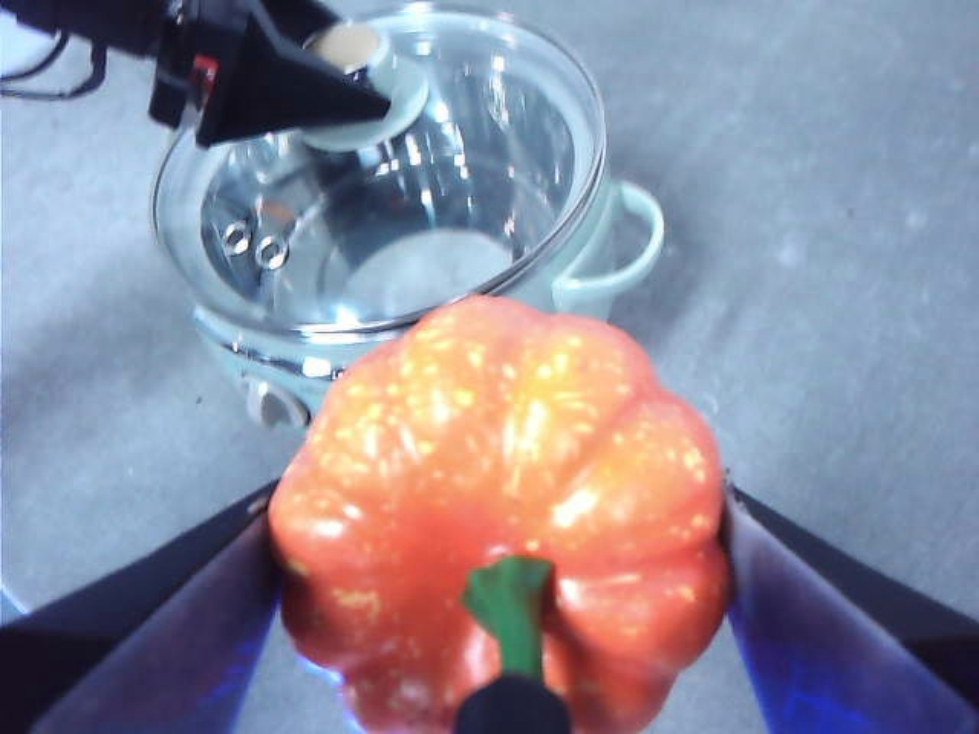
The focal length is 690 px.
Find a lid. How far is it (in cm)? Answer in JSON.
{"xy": [334, 245], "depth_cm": 48.1}
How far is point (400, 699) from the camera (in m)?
0.067
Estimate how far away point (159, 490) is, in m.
0.434
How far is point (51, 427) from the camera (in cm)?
47.0
